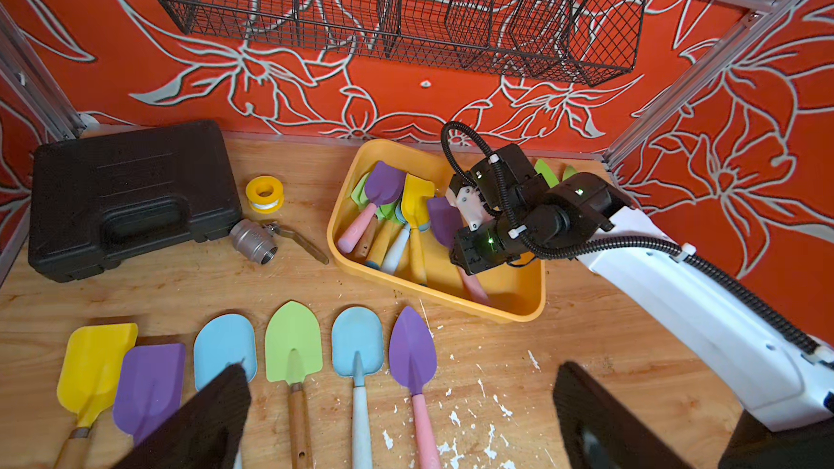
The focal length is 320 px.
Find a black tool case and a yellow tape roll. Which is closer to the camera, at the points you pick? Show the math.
Black tool case: pixel (133, 197), depth ≈ 44.0 cm
Yellow tape roll: pixel (264, 192), depth ≈ 56.8 cm
Comparison: 44.0 < 56.8
Answer: black tool case
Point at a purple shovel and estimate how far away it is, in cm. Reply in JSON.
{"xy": [442, 217], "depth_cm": 59.2}
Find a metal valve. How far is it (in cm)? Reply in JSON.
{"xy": [255, 240], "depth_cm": 47.2}
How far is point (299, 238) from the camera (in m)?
0.524
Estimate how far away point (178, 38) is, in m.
0.488
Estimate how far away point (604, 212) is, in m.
0.343
